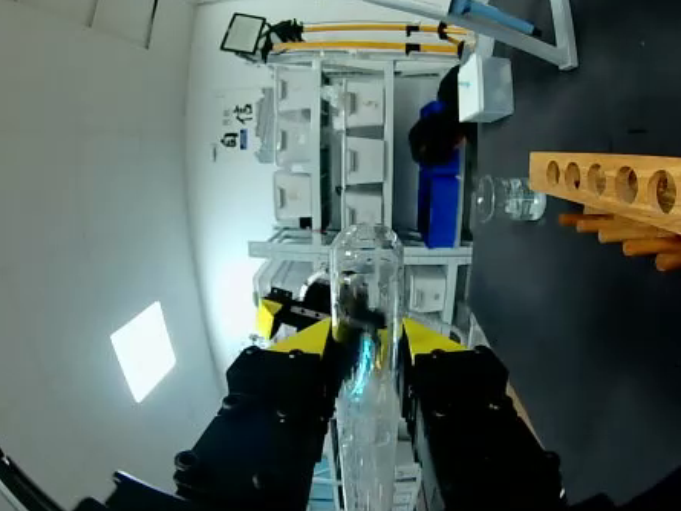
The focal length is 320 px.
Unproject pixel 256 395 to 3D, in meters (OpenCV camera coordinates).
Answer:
(-0.026, 0.043, 0.090)

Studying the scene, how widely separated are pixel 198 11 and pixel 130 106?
1194mm

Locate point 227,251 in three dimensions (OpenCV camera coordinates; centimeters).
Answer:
(-97.2, -1.1, 266.2)

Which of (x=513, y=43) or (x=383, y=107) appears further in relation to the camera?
(x=383, y=107)

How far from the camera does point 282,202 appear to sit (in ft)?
6.180

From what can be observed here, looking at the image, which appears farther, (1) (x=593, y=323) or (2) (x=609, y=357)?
(1) (x=593, y=323)

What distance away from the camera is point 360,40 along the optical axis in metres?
1.931

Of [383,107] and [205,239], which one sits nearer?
[383,107]

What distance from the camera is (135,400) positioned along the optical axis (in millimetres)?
1829

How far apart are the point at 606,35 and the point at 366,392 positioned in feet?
1.160

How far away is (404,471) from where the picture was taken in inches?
101.69

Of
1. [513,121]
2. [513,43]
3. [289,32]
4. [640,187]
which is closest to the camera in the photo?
[640,187]

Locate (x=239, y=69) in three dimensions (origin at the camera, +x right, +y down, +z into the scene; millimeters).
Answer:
(-845, -1438, 2175)

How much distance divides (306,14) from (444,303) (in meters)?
2.363

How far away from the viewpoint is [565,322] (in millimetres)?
313

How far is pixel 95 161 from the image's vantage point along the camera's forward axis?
148.0 centimetres

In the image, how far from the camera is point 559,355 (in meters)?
0.319

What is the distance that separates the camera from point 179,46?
200.1 cm

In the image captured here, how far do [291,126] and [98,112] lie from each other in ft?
4.136

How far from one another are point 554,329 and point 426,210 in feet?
6.159

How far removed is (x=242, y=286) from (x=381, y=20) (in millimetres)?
2457

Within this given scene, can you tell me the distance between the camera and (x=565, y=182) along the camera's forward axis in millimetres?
189

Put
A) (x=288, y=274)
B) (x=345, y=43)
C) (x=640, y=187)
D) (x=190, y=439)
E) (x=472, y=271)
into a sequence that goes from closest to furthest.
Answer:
(x=640, y=187) → (x=472, y=271) → (x=345, y=43) → (x=288, y=274) → (x=190, y=439)
